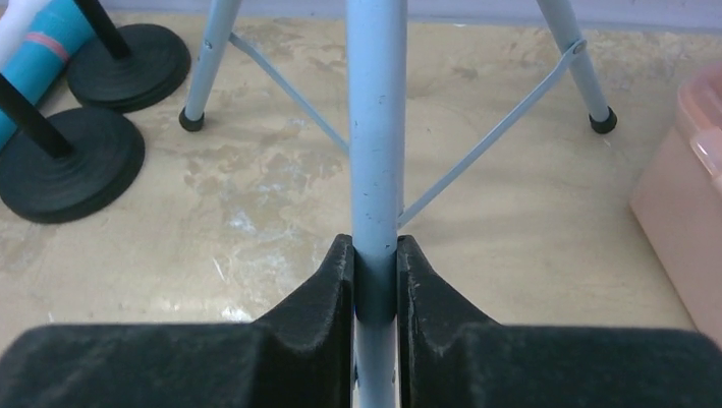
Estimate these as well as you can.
<question>Find the real distance, not the image one, between the surface at 642,47 and the surface at 374,198. I need it in centimeters. Reply in plain English.</question>
<answer>About 41.6 cm.</answer>
<question>Find the real distance, not the image one, between the surface at 182,309 and the surface at 691,139. I need it in centimeters. Reply in plain English.</question>
<answer>About 31.9 cm.</answer>
<question>Find the real distance, not the image one, between the surface at 49,296 and the surface at 28,164. I need it in centimeters. Reply in plain English.</question>
<answer>About 11.2 cm.</answer>
<question>the surface at 28,164 further than 70 cm from cam
True or false?</question>
<answer>False.</answer>
<question>Checking: how far is the surface at 642,47 from my camera right now (centimeters)? Reply in plain English.</question>
<answer>The surface at 642,47 sits about 40.2 cm away.</answer>
